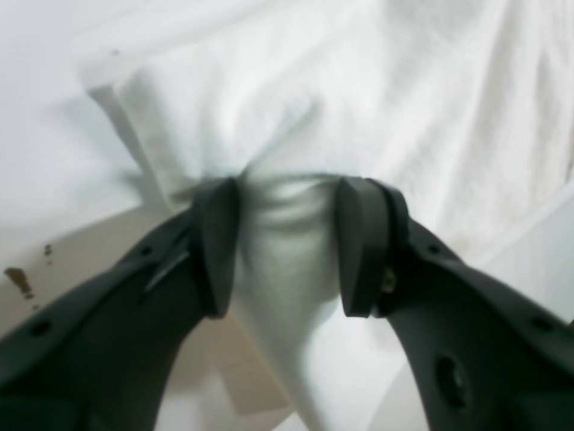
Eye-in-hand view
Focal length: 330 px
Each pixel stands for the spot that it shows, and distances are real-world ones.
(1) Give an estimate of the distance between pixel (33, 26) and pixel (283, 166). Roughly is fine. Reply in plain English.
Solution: The straight-line distance between pixel (33, 26) and pixel (283, 166) is 9 cm.
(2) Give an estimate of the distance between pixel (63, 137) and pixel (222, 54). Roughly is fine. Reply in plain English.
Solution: Pixel (63, 137) and pixel (222, 54) sit about 6 cm from each other.
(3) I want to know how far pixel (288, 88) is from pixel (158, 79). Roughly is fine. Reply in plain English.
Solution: Measured point to point, pixel (288, 88) and pixel (158, 79) are 4 cm apart.
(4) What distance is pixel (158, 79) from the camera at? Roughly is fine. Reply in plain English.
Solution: Pixel (158, 79) has a depth from the camera of 11 cm.
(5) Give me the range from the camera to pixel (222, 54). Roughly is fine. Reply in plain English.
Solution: In camera coordinates, pixel (222, 54) has a depth of 11 cm.
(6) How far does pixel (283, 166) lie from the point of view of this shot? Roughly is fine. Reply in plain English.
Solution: Seen from the camera, pixel (283, 166) lies at a depth of 11 cm.
